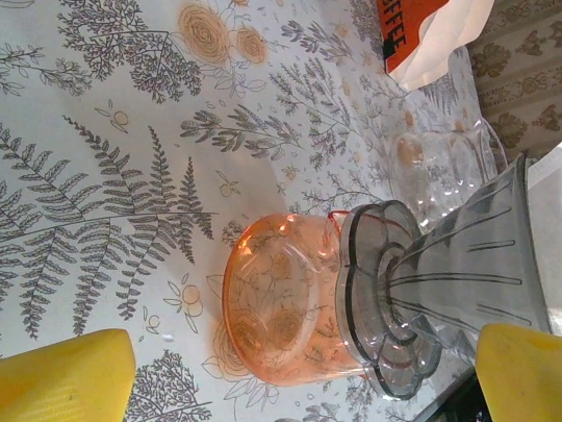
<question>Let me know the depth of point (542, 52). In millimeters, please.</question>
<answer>686 millimeters</answer>
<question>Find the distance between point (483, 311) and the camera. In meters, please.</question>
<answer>0.137 meters</answer>
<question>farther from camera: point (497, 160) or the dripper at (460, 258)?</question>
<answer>point (497, 160)</answer>
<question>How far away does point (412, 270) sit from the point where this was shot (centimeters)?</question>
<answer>17.5 centimeters</answer>
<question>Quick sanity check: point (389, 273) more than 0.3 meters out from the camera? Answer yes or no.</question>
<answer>no</answer>
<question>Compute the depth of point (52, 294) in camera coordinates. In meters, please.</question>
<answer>0.175 meters</answer>
